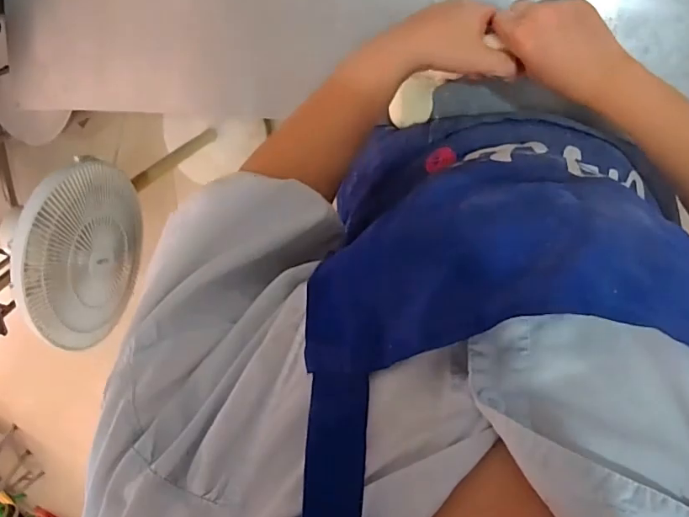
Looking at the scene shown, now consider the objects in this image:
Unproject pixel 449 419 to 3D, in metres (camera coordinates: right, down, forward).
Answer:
(0.041, 0.066, 0.200)

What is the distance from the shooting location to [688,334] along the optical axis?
17.4 centimetres

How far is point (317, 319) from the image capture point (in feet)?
0.786

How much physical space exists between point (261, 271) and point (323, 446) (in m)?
0.172

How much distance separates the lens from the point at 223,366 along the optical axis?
0.263 metres

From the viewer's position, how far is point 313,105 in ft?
1.301

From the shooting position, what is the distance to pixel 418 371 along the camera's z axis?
21.3 centimetres

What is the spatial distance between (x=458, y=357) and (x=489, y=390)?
0.075 ft

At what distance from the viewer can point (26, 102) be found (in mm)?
715

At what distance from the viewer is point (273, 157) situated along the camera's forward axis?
39.9cm

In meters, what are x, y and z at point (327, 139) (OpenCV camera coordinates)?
(-0.014, -0.094, 0.406)

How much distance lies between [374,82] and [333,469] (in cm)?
31.1

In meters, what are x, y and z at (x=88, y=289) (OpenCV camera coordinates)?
(-0.443, 0.069, 0.827)

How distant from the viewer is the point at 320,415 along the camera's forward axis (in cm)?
20.3

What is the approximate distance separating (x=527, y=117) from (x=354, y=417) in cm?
34.3

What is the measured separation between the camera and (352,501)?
7.25 inches
